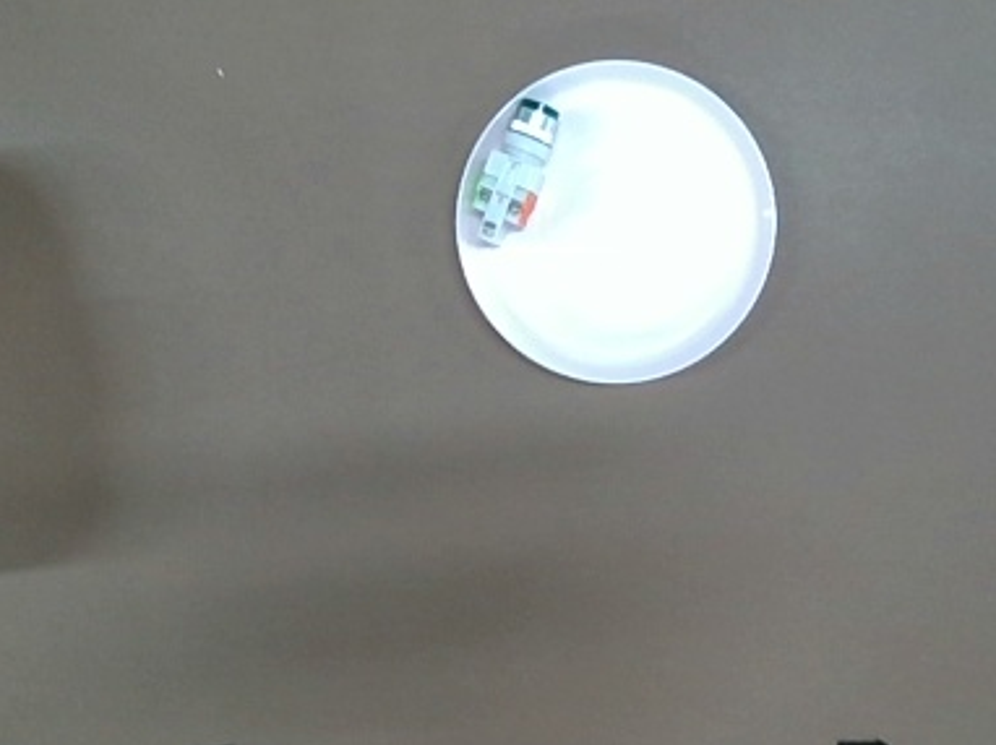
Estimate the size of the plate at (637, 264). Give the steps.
Real size ≈ 18.4 cm
Edge pixels: (616, 61), (616, 381)
Size in the image = 381 − 61 = 320 px
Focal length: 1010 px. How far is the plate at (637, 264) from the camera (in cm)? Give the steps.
Depth = focal length × real size / size in the image = 1010 × 18.4 / 320 = 58.1 cm
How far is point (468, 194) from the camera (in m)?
0.582
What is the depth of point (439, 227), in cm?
59.9
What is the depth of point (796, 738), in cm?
63.2
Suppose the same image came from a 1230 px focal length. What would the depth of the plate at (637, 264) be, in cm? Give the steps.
Depth = focal length × real size / size in the image = 1230 × 18.4 / 320 = 70.7 cm
